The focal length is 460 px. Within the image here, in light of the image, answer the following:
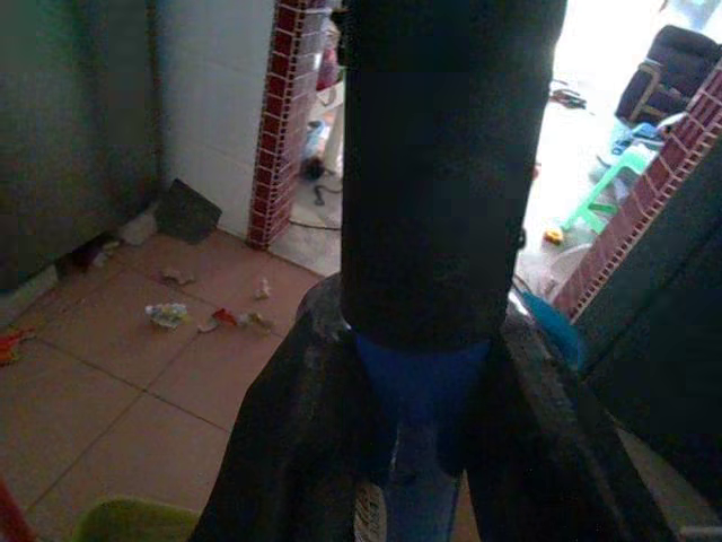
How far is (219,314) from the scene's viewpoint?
1.116 m

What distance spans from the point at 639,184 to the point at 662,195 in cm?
13.7

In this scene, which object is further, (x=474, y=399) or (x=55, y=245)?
(x=55, y=245)

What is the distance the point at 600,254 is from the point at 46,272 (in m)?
1.347

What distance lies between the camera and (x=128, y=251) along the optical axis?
1224 millimetres

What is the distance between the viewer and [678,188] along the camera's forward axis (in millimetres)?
971

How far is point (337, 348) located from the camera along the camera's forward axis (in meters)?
0.067

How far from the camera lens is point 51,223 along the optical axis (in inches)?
38.66

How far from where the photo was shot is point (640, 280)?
1.083m

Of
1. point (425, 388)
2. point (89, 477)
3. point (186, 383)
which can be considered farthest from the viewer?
point (186, 383)

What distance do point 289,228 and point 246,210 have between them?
185mm

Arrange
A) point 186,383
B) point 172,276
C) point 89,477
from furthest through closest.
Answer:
point 172,276 > point 186,383 > point 89,477

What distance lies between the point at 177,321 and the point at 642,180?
3.860ft

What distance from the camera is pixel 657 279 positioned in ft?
3.487

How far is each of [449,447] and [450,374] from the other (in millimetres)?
18

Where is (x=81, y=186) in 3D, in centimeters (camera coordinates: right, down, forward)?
(-64.0, -17.5, 102.7)

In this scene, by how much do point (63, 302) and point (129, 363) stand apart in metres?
0.237

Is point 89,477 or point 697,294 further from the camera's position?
point 697,294

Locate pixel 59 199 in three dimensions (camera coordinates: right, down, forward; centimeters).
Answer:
(-65.9, -14.0, 97.9)

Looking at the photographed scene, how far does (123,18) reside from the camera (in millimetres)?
978

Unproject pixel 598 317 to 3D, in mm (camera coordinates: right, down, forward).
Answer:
(595, 136, 1172)

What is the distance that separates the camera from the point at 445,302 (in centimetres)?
6.0

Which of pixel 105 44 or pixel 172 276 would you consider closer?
pixel 105 44
